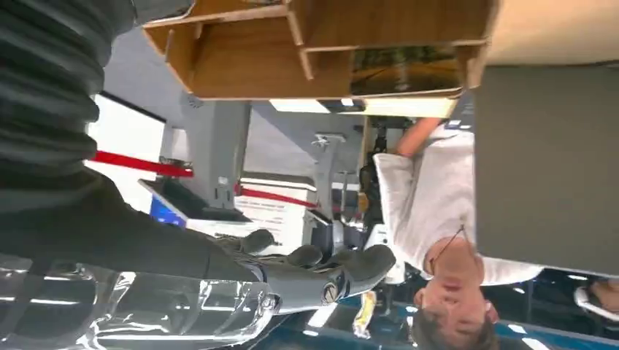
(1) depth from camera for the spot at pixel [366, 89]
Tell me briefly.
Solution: The distance from the camera to the spot at pixel [366, 89] is 16.6 centimetres.
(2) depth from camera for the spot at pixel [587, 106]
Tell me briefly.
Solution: The distance from the camera to the spot at pixel [587, 106] is 34.8 centimetres.
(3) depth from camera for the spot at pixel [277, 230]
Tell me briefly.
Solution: The distance from the camera to the spot at pixel [277, 230] is 668.6 centimetres.
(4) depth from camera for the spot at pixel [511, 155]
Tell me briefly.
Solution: The distance from the camera to the spot at pixel [511, 155] is 33.8 centimetres.
